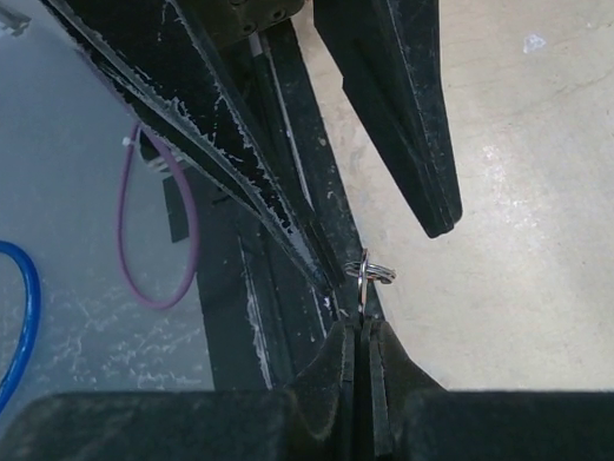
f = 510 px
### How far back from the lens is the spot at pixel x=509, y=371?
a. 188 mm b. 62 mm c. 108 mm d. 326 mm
d

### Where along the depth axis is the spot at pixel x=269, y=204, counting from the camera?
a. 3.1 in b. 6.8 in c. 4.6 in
c

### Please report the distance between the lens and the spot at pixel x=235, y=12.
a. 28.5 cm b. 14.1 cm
b

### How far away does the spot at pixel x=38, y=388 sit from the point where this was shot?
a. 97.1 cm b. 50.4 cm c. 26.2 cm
b

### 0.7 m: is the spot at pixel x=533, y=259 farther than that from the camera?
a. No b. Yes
a

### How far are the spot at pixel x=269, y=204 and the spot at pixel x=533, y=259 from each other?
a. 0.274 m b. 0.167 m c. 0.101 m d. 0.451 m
a

